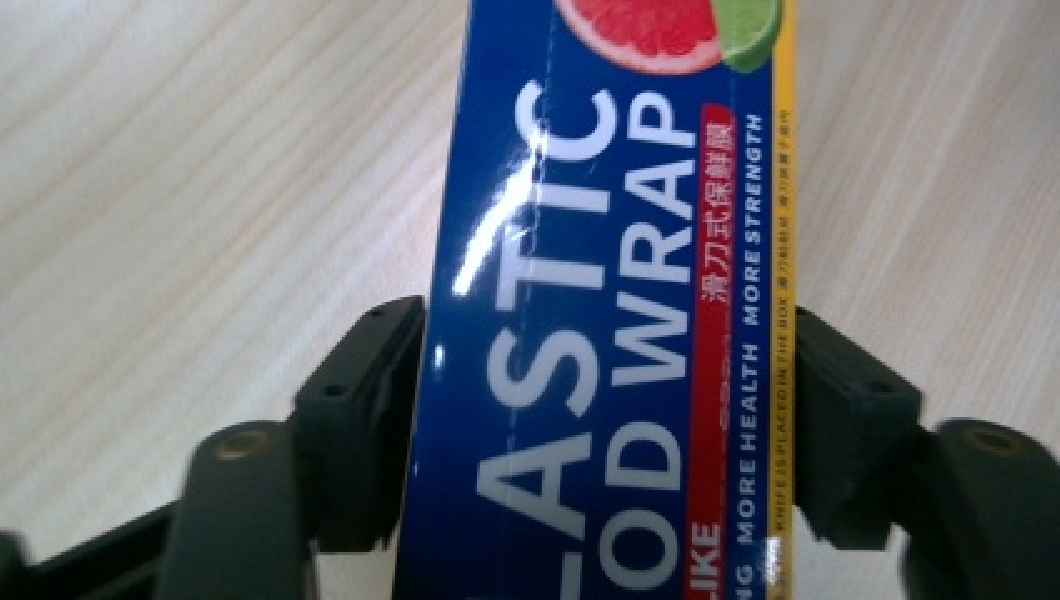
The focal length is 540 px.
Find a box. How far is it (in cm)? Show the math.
Location: (601, 313)
Opposite edges: (431, 300), (793, 300)
Span in the image = 793 − 431 = 362 px
Real span ≈ 4.7 cm
Depth = focal length × real span ÷ span in the image = 540 × 4.7 ÷ 362 = 7.0 cm
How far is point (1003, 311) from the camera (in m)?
0.142
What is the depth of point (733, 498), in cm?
6.7
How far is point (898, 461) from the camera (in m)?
0.068
